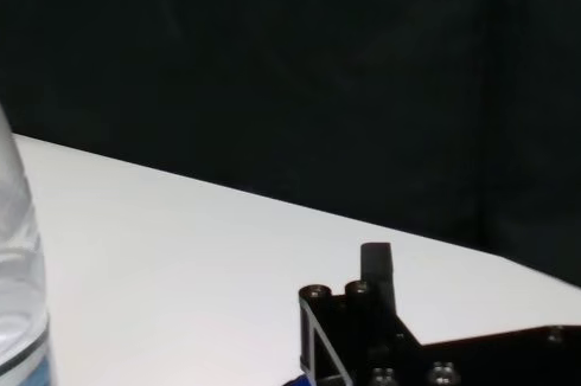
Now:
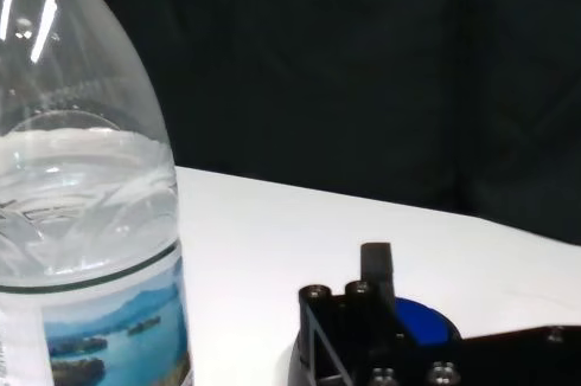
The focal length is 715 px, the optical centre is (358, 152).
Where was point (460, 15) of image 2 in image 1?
[491, 24]
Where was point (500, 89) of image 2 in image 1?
[533, 112]
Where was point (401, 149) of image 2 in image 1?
[415, 172]
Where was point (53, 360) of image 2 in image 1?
out of view
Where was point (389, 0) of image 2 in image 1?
[410, 2]
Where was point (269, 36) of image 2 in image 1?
[274, 35]
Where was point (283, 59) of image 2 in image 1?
[288, 63]
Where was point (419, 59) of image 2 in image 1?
[441, 71]
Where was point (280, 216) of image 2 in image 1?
[273, 240]
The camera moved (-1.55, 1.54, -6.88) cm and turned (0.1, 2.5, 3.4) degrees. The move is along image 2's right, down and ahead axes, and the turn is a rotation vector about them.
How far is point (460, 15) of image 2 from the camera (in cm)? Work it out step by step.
Match in image 1: (491, 24)
Lens distortion: small
Corrected for the turn = (491, 24) rotated by (-0.1, -2.5, -3.4) degrees = (451, 19)
Disparity in x = 451 − 460 = -9 px, too small to triangulate
Estimated depth ≈ 52.4 cm
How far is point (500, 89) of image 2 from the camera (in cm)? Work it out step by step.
Match in image 1: (533, 112)
Lens distortion: small
Corrected for the turn = (533, 112) rotated by (-0.1, -2.5, -3.4) degrees = (498, 104)
Disparity in y = 104 − 89 = 15 px
Pixels from centre = 104 − 152 = -48 px
Depth = (focal length × move down − pixels from centre × move ahead) ÷ disparity = (715 × 1.54 − (-48) × (-6.88)) ÷ 15 = (1101.1 − 330.24) ÷ 15 = 770.86 ÷ 15 = 51.4 cm
